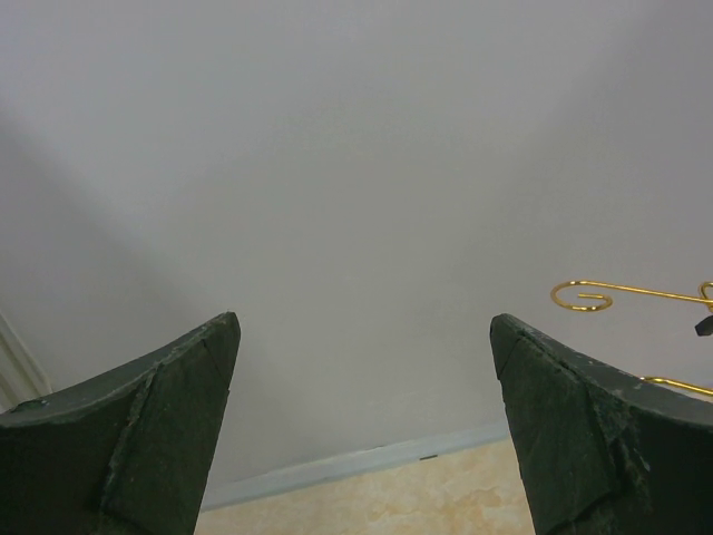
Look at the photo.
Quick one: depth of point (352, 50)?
about 43.1cm
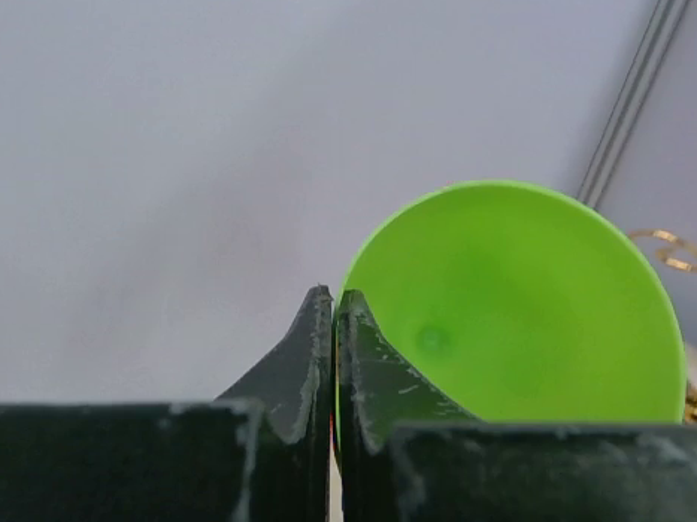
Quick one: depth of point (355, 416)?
about 7.3cm
